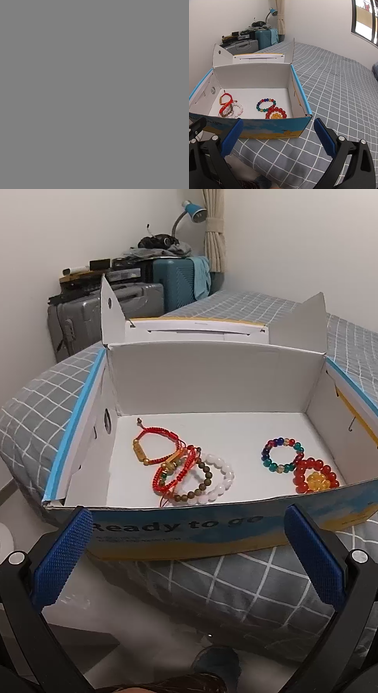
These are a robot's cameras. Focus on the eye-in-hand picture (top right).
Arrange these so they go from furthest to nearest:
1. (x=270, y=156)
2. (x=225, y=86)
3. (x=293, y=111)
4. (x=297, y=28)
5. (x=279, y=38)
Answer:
(x=279, y=38) → (x=297, y=28) → (x=225, y=86) → (x=293, y=111) → (x=270, y=156)

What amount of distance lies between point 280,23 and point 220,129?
4.453 feet

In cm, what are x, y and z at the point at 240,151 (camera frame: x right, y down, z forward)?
(-11.9, 16.1, 19.4)

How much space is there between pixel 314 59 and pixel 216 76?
0.84m

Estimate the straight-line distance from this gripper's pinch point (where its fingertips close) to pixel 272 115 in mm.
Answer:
163

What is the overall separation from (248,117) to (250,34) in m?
1.04

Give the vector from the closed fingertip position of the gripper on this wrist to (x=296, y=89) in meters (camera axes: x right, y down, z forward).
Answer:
(0.041, -0.050, 0.116)

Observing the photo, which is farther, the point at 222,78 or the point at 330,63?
the point at 330,63

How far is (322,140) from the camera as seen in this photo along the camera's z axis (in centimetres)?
8.3

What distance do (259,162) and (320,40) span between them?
1340mm

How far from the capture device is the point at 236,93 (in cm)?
34.5

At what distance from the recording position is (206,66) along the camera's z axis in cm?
67.6

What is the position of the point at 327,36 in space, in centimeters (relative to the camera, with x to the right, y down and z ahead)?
(59.1, -76.4, 90.1)

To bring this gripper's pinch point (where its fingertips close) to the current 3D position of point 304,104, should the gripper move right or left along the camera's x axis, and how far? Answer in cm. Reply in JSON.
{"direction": "right", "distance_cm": 5.0}

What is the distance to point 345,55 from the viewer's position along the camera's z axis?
2.964ft

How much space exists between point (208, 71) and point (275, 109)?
306 millimetres

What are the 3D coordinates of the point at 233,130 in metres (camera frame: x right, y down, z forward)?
(-0.051, 0.037, 0.076)

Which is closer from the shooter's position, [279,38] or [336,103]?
[336,103]

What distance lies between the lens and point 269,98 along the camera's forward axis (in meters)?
0.33

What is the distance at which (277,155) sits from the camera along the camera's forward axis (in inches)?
7.42

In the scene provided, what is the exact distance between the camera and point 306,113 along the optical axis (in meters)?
0.18

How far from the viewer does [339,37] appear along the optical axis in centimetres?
81.3

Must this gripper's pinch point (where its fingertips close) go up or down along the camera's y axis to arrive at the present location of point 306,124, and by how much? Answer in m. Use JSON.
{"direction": "down", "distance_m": 0.028}

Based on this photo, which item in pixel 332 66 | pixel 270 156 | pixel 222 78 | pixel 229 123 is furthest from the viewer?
pixel 332 66

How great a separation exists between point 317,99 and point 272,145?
252 mm

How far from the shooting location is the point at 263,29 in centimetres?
92.3
